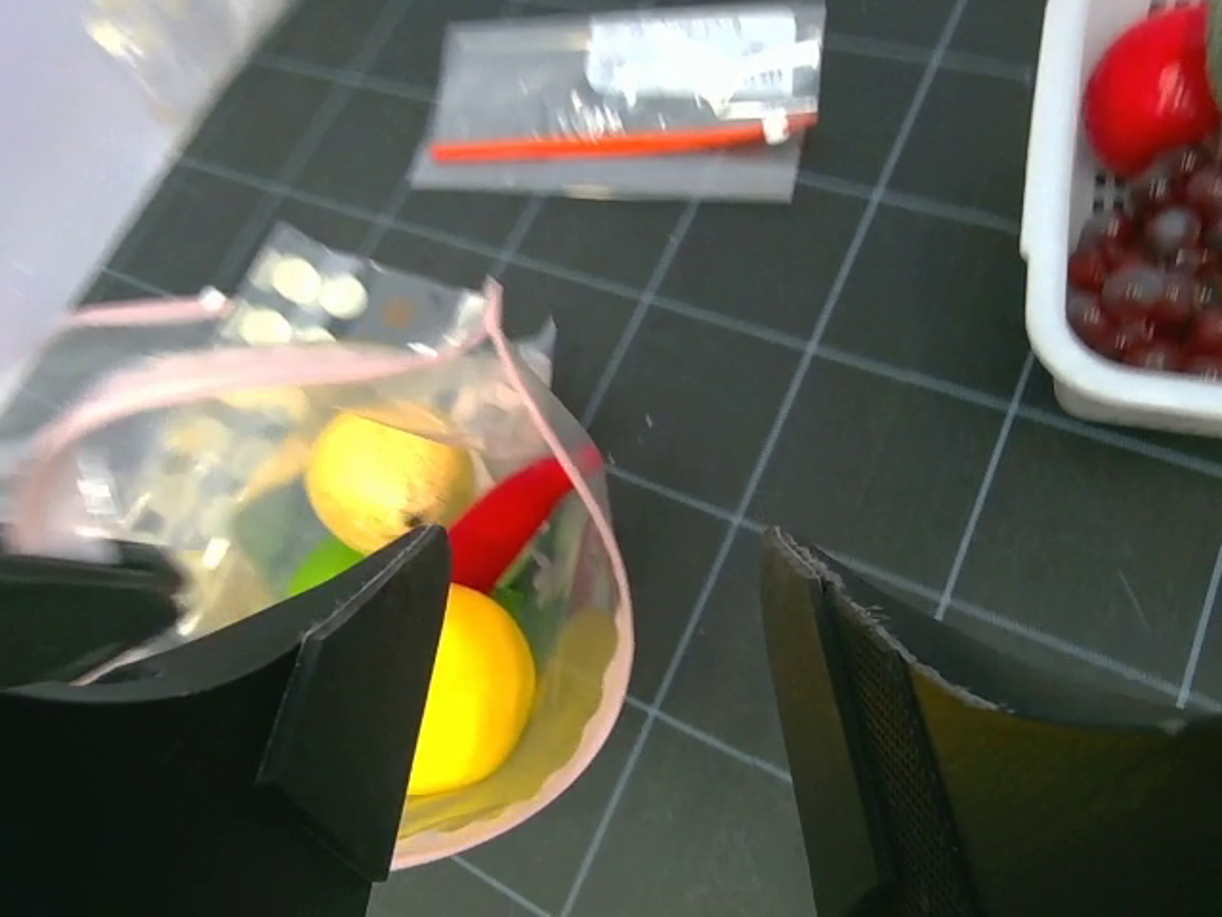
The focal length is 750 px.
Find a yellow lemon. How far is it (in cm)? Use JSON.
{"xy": [482, 688], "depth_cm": 23.0}
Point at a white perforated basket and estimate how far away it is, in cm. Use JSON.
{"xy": [1066, 186], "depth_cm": 30.8}
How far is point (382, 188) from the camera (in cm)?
53.4
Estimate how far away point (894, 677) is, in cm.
7.9
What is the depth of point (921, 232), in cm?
42.9
